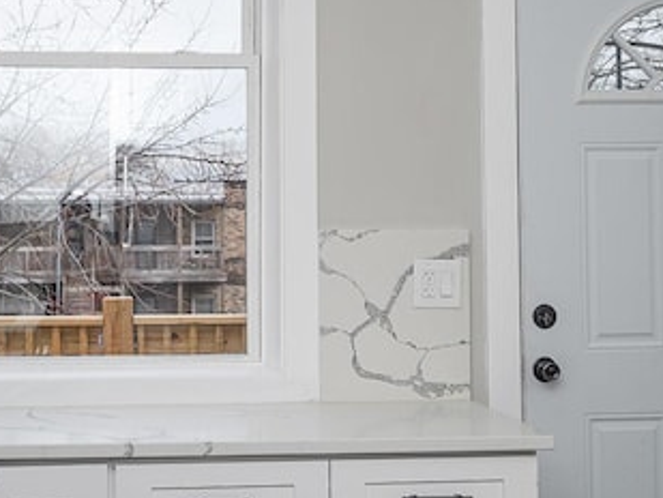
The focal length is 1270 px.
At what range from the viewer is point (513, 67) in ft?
10.2

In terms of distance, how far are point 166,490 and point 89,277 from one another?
0.79 m

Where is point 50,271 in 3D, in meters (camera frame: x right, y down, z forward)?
(-0.69, 0.06, 3.07)

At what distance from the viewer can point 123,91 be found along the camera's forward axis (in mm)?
3082

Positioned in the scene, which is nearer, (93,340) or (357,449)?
(357,449)

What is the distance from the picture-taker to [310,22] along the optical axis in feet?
9.95

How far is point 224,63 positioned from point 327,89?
0.27m

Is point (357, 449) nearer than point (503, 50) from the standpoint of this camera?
Yes

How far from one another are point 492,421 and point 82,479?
2.89 ft

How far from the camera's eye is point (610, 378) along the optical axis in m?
3.16

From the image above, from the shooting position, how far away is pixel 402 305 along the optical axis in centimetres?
306

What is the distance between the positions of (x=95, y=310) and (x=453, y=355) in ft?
2.86

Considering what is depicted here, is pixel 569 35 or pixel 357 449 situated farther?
pixel 569 35

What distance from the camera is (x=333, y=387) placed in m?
3.04

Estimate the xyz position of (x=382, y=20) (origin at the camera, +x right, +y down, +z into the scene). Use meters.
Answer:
(0.12, -0.55, 3.07)

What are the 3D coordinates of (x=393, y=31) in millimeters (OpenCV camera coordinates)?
(150, -527, 3075)

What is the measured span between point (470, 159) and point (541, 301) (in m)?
0.38

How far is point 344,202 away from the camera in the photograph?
3053 mm

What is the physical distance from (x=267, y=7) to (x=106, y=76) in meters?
0.43

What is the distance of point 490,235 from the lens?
3.09 metres

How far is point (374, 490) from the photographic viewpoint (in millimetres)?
2520
